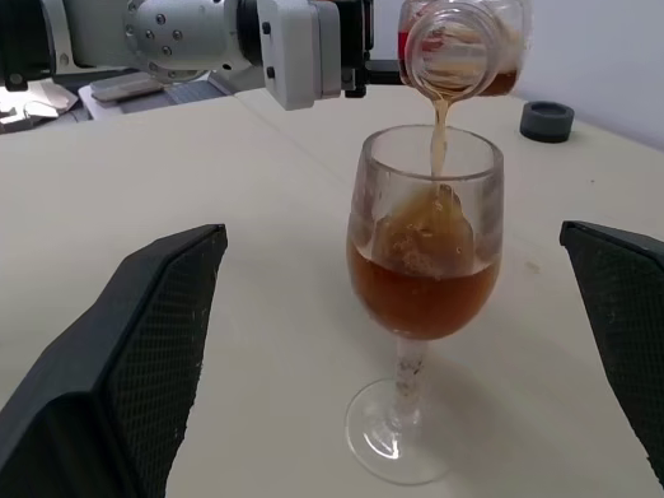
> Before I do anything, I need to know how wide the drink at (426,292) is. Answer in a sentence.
The real width of the drink at (426,292) is roughly 2.2 inches.
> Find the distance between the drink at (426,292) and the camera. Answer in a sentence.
The range from the camera to the drink at (426,292) is 7.8 inches.
